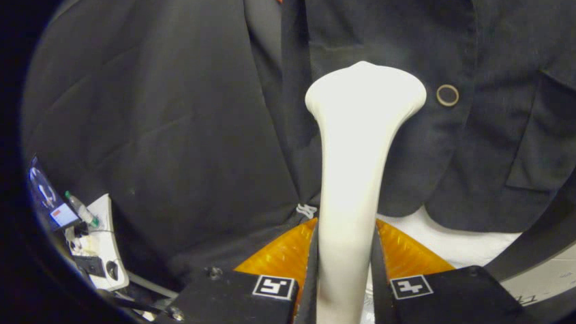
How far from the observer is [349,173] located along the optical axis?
0.394 ft

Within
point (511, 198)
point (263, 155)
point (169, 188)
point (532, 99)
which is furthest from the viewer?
point (263, 155)

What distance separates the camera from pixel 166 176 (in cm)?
82.5

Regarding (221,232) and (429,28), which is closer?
(429,28)

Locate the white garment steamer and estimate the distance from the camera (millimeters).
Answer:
[352,157], 122 millimeters

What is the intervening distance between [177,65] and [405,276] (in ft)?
2.810

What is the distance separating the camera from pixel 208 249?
1145mm

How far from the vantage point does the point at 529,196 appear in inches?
4.93

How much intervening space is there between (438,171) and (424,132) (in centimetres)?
5.5

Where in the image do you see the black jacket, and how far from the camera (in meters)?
[383,21], 0.155 meters

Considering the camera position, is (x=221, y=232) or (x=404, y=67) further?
(x=221, y=232)

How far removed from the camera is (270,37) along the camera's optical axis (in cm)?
70.1

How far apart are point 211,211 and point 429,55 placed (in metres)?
1.129

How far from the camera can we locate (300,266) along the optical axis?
0.097 metres

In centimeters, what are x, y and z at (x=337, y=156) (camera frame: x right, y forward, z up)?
(2.9, 12.6, 0.4)

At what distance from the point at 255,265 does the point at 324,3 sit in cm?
28.5

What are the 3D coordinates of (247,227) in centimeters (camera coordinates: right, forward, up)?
(-26.6, 128.2, -45.8)

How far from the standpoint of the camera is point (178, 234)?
97.0 centimetres

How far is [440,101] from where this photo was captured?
157 millimetres
